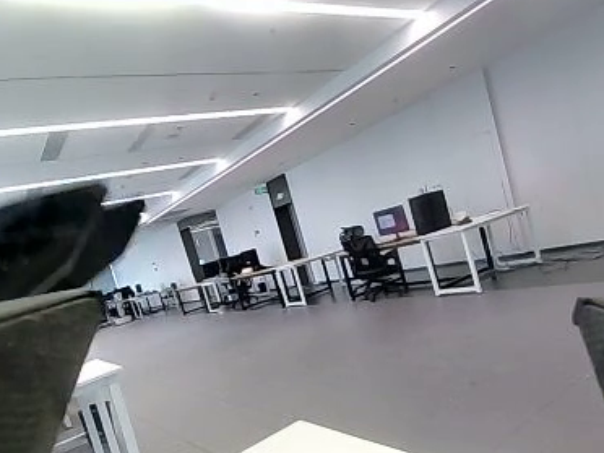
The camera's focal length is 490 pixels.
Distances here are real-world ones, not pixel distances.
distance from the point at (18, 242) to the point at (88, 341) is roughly 11.6 cm
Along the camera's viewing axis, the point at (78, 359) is 9.1 cm out.
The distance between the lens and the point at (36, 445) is 7.6 cm.
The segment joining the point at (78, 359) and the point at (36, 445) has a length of 1.7 cm.
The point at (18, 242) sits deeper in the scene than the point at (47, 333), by 11.0 cm.
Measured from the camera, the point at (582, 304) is 9.1 cm away.
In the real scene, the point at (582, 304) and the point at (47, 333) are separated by 9.5 cm, point to point.
